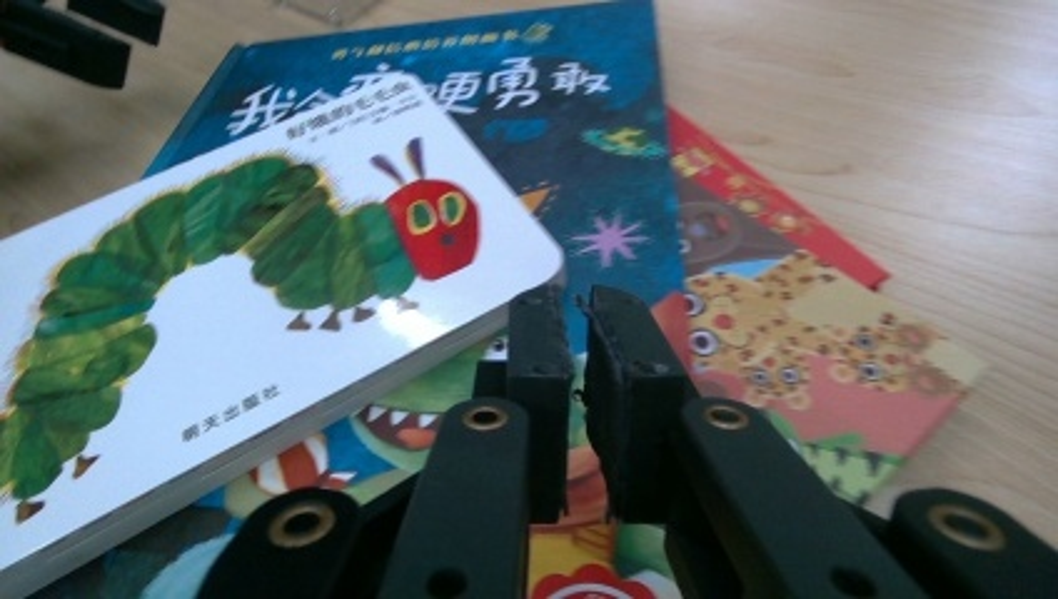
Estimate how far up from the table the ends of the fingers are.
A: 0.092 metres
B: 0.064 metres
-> B
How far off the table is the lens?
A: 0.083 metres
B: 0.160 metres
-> B
